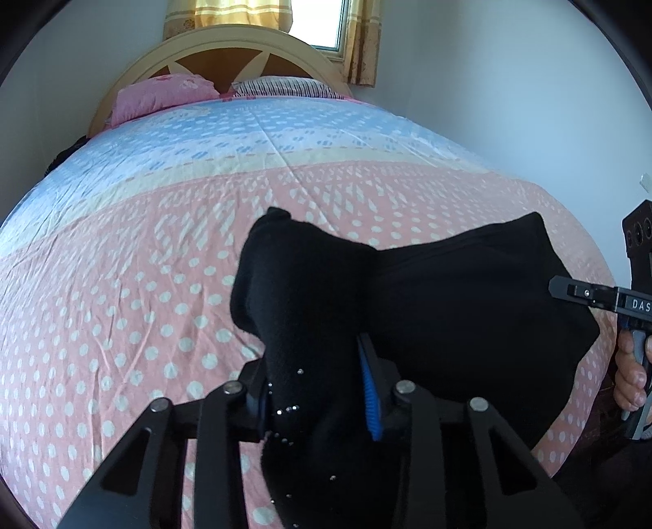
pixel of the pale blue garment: not in this picture
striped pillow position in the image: (285, 87)
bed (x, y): (162, 285)
